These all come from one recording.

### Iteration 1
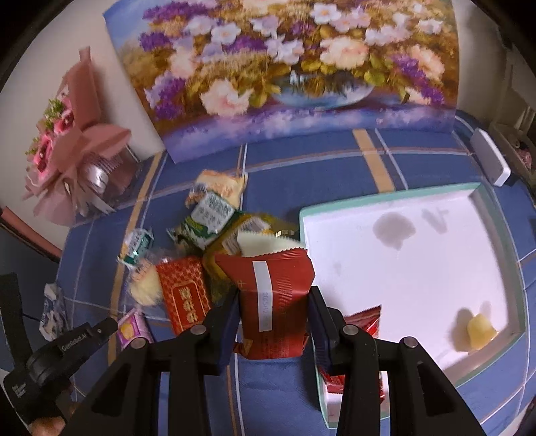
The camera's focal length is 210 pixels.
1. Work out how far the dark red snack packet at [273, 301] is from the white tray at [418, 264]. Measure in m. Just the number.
0.188

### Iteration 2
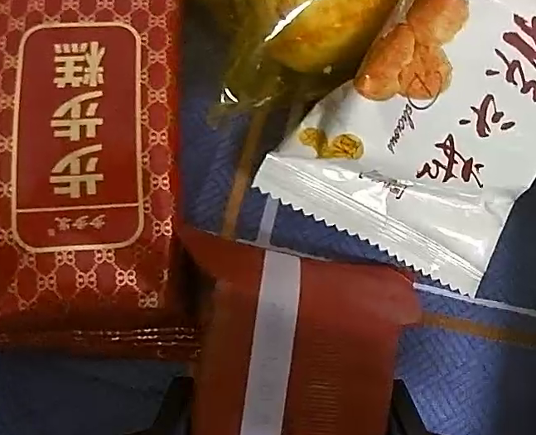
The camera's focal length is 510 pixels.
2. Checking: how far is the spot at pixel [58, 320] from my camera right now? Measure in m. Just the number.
0.110
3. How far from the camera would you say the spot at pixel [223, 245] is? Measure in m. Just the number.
0.112
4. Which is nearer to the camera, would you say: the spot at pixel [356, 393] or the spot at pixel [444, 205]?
spot at pixel [356, 393]
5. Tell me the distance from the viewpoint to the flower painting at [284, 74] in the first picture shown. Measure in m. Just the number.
0.240

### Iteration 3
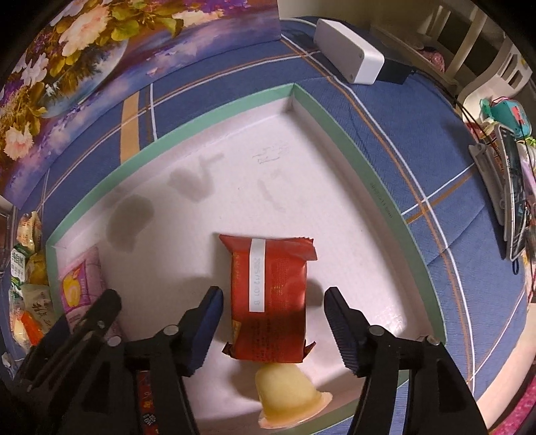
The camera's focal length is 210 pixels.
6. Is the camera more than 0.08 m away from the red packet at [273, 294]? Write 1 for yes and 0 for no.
1

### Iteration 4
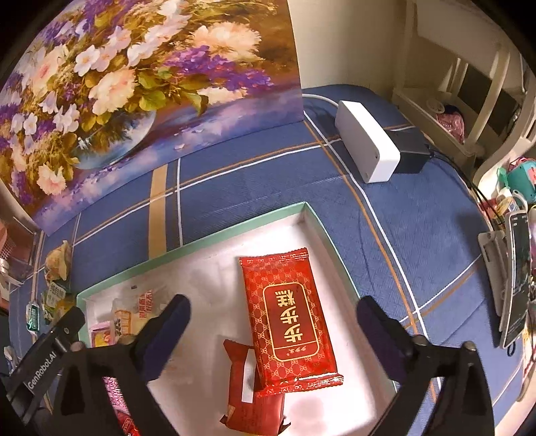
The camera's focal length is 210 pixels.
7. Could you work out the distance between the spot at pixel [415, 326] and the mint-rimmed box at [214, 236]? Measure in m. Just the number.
0.201
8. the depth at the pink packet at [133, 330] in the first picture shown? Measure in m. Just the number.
0.201

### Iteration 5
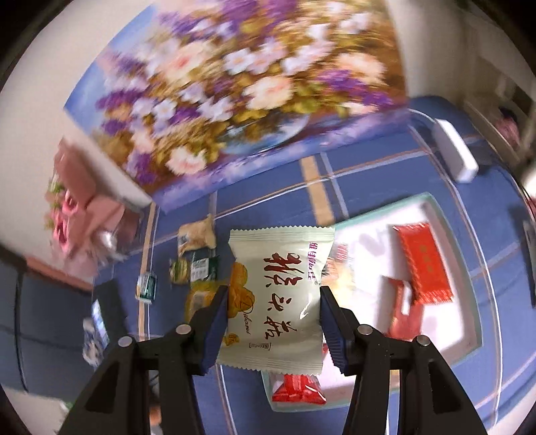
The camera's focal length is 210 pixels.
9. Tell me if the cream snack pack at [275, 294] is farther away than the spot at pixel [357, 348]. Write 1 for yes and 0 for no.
1

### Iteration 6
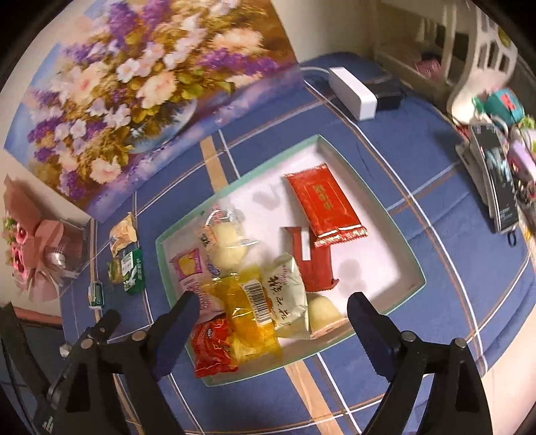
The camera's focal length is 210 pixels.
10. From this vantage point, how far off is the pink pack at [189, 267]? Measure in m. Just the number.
0.244
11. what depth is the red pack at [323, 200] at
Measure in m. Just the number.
0.229
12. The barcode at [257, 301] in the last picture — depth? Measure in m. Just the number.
0.205
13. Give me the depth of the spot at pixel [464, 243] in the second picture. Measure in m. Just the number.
0.124
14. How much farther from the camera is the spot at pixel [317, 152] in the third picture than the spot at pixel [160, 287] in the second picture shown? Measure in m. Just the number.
0.031
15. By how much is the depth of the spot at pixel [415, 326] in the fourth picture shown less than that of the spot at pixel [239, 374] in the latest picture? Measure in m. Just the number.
0.065
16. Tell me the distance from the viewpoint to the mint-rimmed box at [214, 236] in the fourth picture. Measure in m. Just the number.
0.173
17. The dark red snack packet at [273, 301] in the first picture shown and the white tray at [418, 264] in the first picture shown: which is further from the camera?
white tray
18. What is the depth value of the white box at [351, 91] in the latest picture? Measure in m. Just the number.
0.240
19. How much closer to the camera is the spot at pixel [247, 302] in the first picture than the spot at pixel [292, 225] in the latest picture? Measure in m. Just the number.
0.153
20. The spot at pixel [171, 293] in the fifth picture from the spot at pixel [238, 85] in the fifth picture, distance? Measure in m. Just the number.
0.399
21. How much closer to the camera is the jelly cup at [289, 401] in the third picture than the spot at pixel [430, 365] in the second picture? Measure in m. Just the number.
0.034
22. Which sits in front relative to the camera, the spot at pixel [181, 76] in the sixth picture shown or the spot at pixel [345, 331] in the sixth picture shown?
spot at pixel [345, 331] in the sixth picture shown
